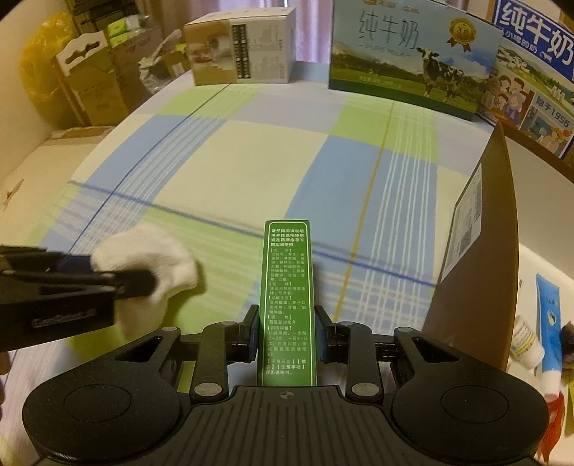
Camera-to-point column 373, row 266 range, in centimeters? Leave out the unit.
21.6
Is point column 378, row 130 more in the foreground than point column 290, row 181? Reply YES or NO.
NO
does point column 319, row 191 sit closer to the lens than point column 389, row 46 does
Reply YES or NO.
YES
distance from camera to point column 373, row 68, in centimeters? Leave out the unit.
34.2
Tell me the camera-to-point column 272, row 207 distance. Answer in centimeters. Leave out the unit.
25.3
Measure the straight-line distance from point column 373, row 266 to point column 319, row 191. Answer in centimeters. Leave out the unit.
9.4
